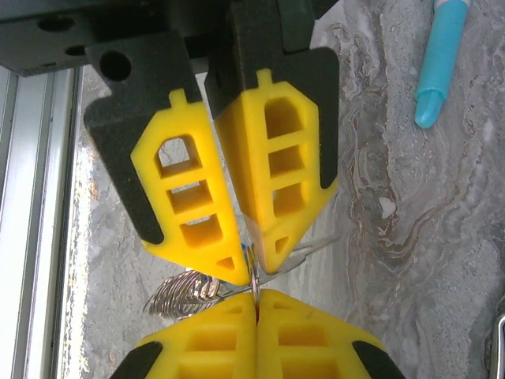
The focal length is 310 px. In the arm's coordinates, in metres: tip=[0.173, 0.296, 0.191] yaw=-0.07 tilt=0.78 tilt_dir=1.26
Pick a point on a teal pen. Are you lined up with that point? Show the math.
Teal pen: pixel (440, 54)
Spot straight below the gripper: (211, 296)
Offset right in the image ≈ 0.249 m
Offset up in the image ≈ 0.251 m
Image right, in the arm's axes = (cos(yaw), sin(yaw)) = (cos(-0.07), sin(-0.07)) = (0.998, -0.070)
Image up, in the arm's axes = (-sin(yaw), cos(yaw)) = (0.070, 0.998)
Move = offset right · image right + offset up · image up = 0.249 · (0.998, -0.070) + 0.251 · (0.070, 0.998) = (0.266, 0.233) m
New position = tip + move = (0.173, 0.296) + (0.266, 0.233) = (0.439, 0.529) m
Length of the move = √(0.266² + 0.233²) = 0.354 m
Lined up (within 0.02 m)? 0.354 ≥ 0.02, so no
